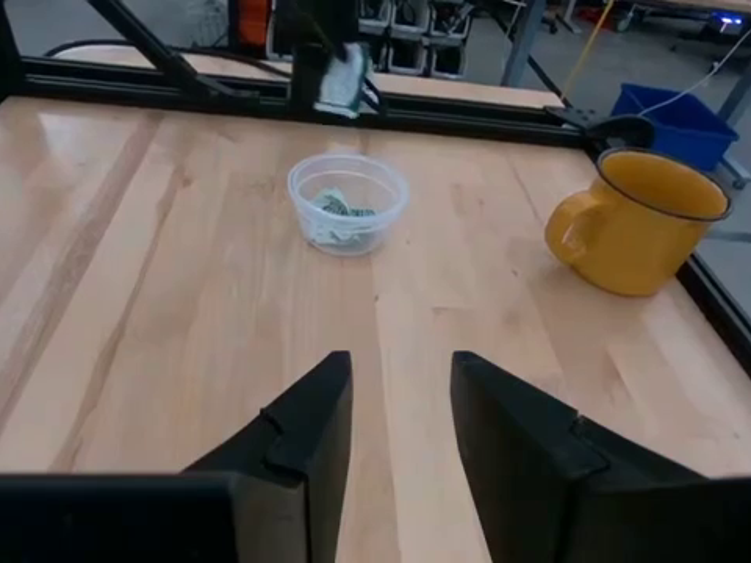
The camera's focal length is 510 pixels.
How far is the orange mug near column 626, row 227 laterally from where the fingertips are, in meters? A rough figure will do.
The side-to-side move that centers the gripper on the orange mug near column 626, row 227 is 0.22 meters right.

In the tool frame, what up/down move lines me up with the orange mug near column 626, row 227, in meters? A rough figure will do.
In gripper coordinates, the vertical correction needed to align with the orange mug near column 626, row 227 is 0.05 meters down.

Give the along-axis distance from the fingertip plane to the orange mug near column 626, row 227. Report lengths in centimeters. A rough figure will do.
The gripper's remaining advance to be level with the orange mug near column 626, row 227 is 31 centimeters.

